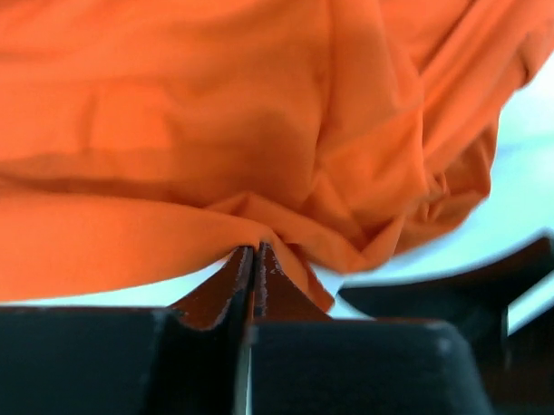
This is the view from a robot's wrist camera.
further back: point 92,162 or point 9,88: point 92,162
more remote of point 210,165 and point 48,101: point 210,165
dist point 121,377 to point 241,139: 0.16 m
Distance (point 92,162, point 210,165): 0.06 m
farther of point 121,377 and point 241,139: point 241,139
